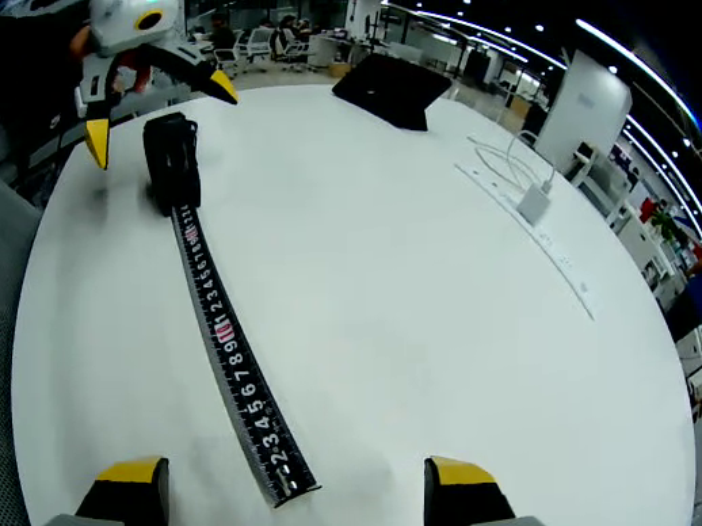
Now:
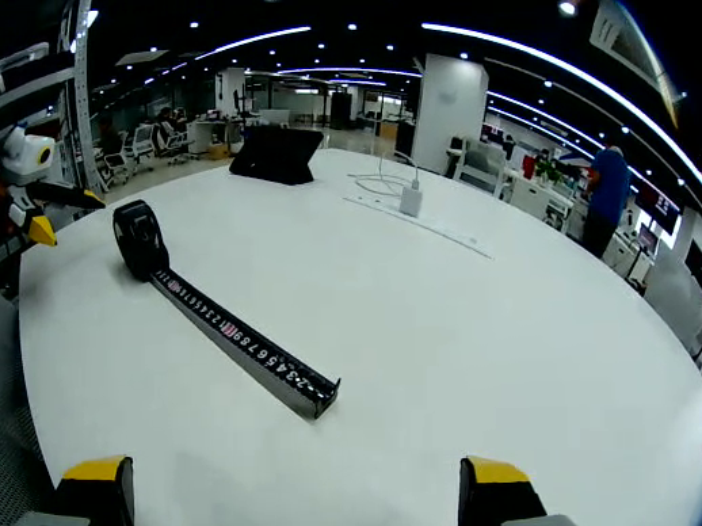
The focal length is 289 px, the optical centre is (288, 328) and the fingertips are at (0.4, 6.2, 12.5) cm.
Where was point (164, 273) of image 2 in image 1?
[189, 211]
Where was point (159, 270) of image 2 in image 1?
[184, 205]
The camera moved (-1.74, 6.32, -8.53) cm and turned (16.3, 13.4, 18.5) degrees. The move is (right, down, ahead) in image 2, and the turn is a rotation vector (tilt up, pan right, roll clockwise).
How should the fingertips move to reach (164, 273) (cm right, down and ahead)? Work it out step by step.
Match in image 1: (189, 211)
Lens distortion: noticeable, but triangulation still works here
Corrected for the turn = (189, 211) rotated by (-16.3, -13.4, -18.5) degrees = (92, 339)
Shift in x = 92 − 164 = -72 px
Pixels from centre = 92 − 288 = -196 px
Depth = (focal length × move right − pixels from centre × move ahead) ÷ shift = (289 × (-1.74) − (-196) × (-8.53)) ÷ (-72) = (-502.86 − 1671.88) ÷ (-72) = -2174.74 ÷ (-72) = 30.2 cm
Right of the camera ≈ -14.0 cm
Down from the camera ≈ -6.2 cm
From the fingertips = (right, down, depth) − fingertips = (-14.0, -6.2, 30.2) − (0.4, 6.2, 12.5) = (-14.4, -12.4, 17.7) cm
Is that point where the fingertips would close? no
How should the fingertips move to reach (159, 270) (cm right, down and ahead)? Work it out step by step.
Match in image 1: (184, 205)
Lens distortion: noticeable, but triangulation still works here
Corrected for the turn = (184, 205) rotated by (-16.3, -13.4, -18.5) degrees = (85, 335)
Shift in x = 85 − 159 = -74 px
Pixels from centre = 85 − 288 = -203 px
Depth = (focal length × move right − pixels from centre × move ahead) ÷ shift = (289 × (-1.74) − (-203) × (-8.53)) ÷ (-74) = (-502.86 − 1731.59) ÷ (-74) = -2234.45 ÷ (-74) = 30.2 cm
Right of the camera ≈ -14.7 cm
Down from the camera ≈ -6.6 cm
From the fingertips = (right, down, depth) − fingertips = (-14.7, -6.6, 30.2) − (0.4, 6.2, 12.5) = (-15.1, -12.8, 17.7) cm
Is that point where the fingertips would close? no
